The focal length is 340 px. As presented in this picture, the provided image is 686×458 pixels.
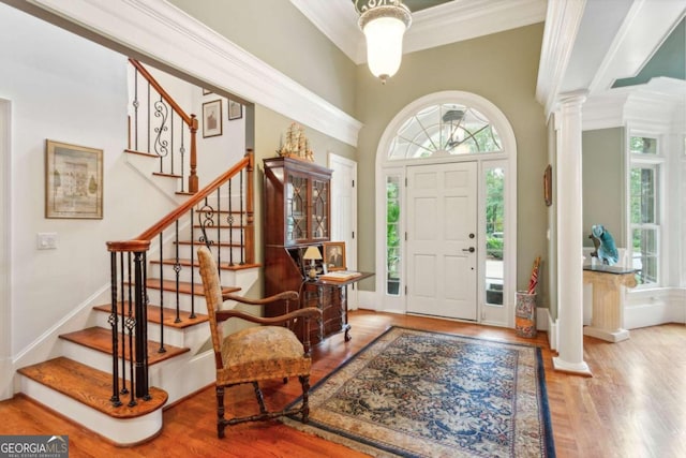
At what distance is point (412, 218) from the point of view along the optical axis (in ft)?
16.4

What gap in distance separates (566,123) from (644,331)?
9.80ft

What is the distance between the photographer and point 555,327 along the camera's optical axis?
358 centimetres

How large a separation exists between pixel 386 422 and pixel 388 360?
103cm

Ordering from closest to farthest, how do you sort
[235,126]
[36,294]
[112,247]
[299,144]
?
[112,247], [36,294], [299,144], [235,126]

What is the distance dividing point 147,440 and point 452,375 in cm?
232

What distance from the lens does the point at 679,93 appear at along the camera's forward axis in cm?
428

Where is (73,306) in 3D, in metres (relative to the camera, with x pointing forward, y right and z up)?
(3.05, -2.41, -0.69)

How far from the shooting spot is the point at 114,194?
3.38 metres

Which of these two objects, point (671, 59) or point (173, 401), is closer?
point (173, 401)

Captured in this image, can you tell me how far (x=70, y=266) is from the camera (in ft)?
9.97

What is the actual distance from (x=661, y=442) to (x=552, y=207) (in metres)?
2.28

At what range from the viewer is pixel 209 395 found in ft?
8.77

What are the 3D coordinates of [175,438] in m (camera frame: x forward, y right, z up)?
(2.13, -1.05, -1.31)

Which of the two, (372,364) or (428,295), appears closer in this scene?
(372,364)

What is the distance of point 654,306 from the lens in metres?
4.45

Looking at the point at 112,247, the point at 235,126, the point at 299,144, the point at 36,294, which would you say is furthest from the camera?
the point at 235,126

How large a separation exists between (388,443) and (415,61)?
4.78 m

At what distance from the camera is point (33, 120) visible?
9.18ft

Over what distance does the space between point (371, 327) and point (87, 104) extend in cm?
388

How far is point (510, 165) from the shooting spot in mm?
4418

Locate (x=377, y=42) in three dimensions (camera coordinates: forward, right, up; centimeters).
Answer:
(227, 23, 124)

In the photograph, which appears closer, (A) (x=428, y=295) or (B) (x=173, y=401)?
(B) (x=173, y=401)
